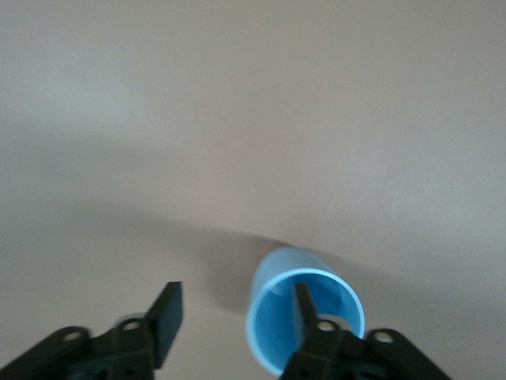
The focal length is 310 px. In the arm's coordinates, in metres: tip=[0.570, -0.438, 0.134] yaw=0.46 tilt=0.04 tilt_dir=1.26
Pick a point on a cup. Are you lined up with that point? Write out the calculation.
Cup: at (276, 332)
Going straight down, the gripper lands at: (240, 252)
Error right in the picture ≈ 0.027 m
Error up in the picture ≈ -0.046 m
Picture right, in the arm's axes = (cos(yaw), sin(yaw)) = (cos(0.46), sin(0.46)) = (0.896, 0.444)
Picture up, in the arm's axes = (-sin(yaw), cos(yaw)) = (-0.444, 0.896)
Move = error right × picture right + error up × picture up = 0.027 × (0.896, 0.444) + (-0.046) × (-0.444, 0.896) = (0.045, -0.029) m
Goal = tip + move = (0.570, -0.438) + (0.045, -0.029) = (0.615, -0.467) m
Length of the move = √(0.045² + (-0.029)²) = 0.054 m
Lined up (within 0.02 m)? 0.054 ≥ 0.02, so no
